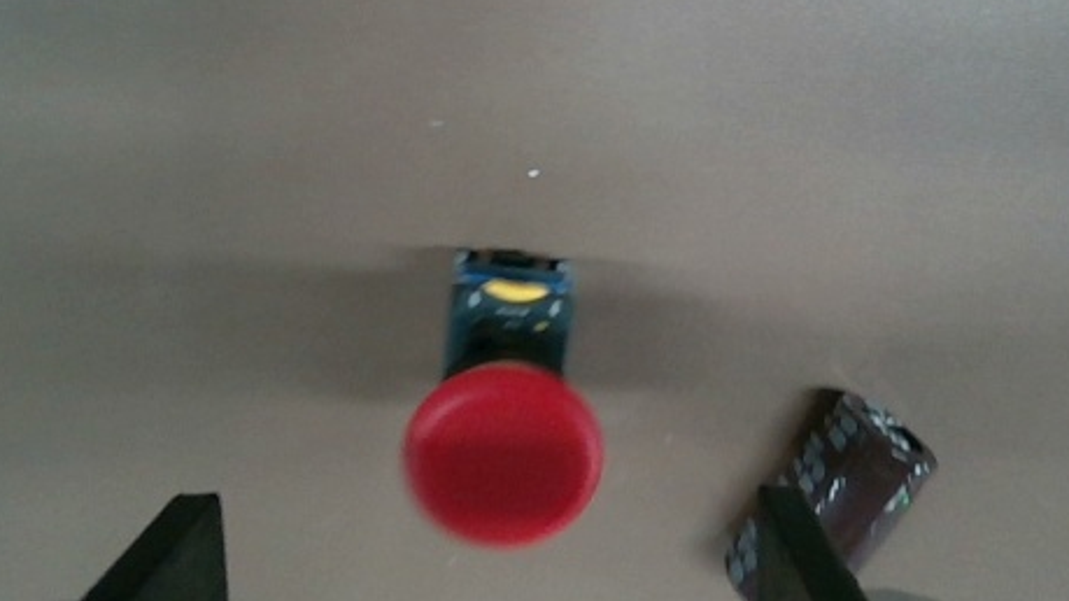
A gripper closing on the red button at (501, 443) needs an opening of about 37 mm.
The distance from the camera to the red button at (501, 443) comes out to 169 mm.
